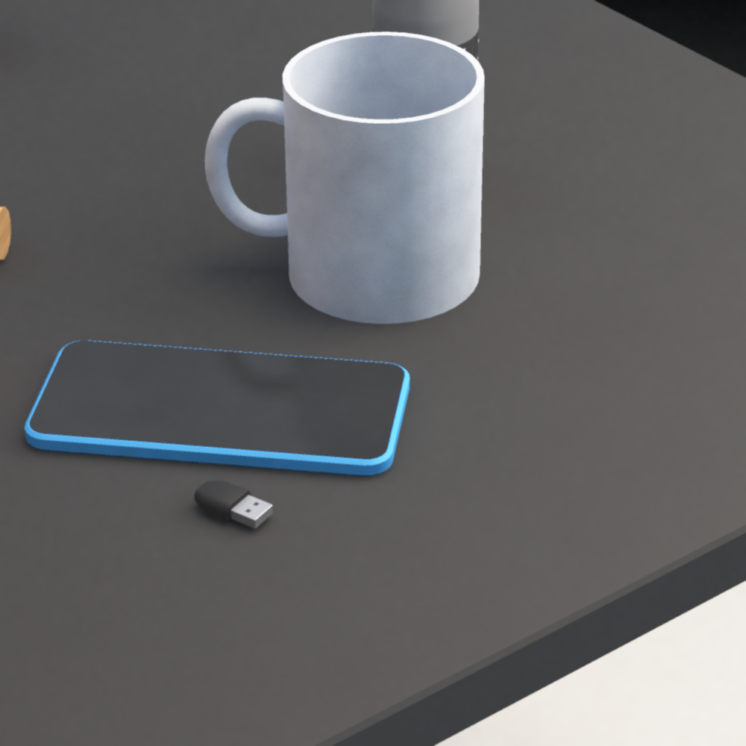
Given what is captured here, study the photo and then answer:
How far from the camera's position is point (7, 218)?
106.2cm

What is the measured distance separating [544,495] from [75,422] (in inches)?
7.75

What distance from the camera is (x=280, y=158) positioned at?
1.142m

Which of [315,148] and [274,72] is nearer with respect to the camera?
[315,148]

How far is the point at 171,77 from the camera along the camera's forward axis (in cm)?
121.9

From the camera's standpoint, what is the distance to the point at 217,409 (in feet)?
3.101

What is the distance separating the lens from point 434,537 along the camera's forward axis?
2.906ft

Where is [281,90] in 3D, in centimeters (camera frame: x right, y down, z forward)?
(-4.9, -15.1, 120.5)

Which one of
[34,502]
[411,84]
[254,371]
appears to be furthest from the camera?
[411,84]

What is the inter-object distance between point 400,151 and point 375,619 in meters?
0.223

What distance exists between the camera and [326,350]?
996mm

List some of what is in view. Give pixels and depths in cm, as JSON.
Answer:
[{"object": "mug", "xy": [372, 179], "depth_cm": 97.3}]

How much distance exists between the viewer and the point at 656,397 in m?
0.965

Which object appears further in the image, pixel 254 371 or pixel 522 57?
pixel 522 57

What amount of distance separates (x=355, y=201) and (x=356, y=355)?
0.224ft

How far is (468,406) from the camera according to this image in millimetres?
960

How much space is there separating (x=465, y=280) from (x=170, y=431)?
0.556 ft

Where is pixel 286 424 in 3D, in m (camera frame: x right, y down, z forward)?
(-0.036, 0.021, 0.935)
